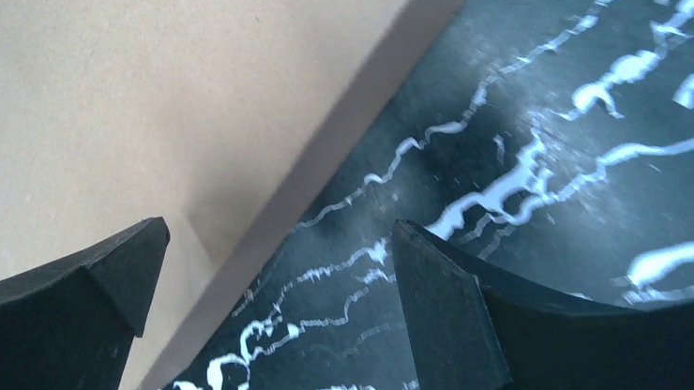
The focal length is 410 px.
1. how far in front of the tool tip is the cardboard @ (175, 79), along the approach
48 millimeters
2. left or right for the cardboard @ (175, 79)
left
